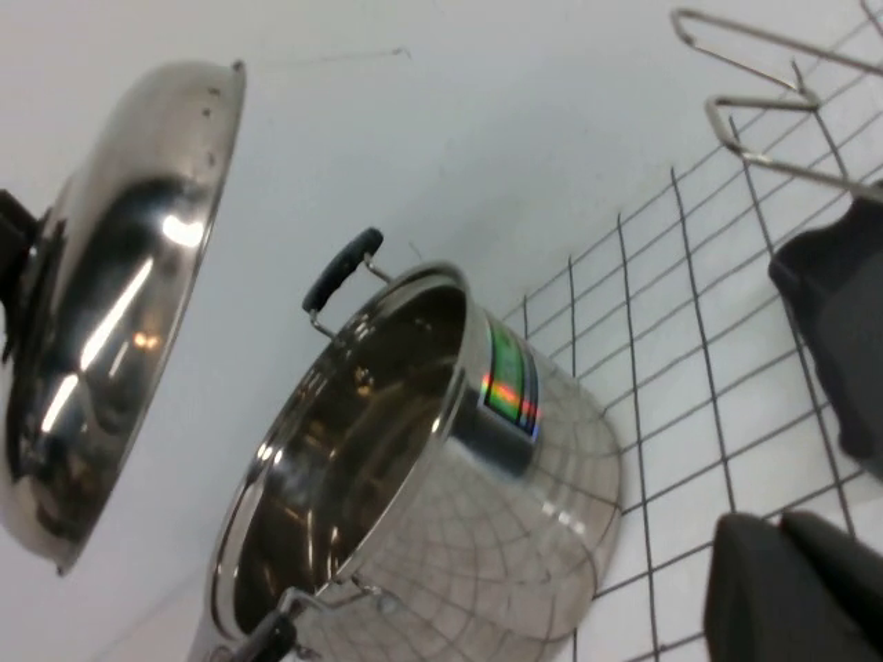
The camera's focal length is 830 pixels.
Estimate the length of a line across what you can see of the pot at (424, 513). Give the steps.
Real size ≈ 21.8 cm
Edge pixels: (264, 439), (607, 562)
Size in pixels = √((607 − 264)² + (562 − 439)²) = 364 px
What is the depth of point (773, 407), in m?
0.398
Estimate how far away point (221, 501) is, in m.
0.854
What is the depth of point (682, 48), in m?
0.485
